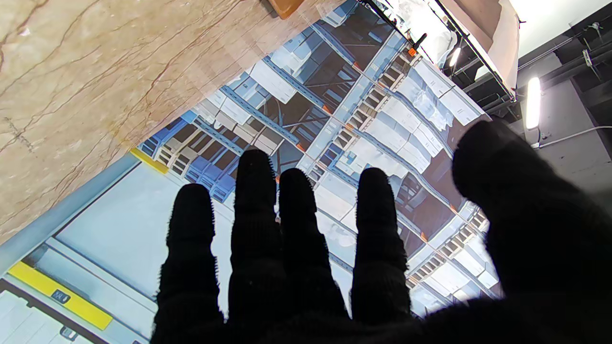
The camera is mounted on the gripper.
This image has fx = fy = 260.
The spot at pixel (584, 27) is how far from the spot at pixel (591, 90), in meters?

1.180 meters.

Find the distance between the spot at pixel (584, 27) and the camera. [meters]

3.673 meters.

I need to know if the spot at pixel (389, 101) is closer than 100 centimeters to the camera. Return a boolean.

True

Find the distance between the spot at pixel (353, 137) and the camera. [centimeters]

67.0 centimeters.

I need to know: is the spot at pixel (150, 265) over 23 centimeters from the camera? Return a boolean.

True

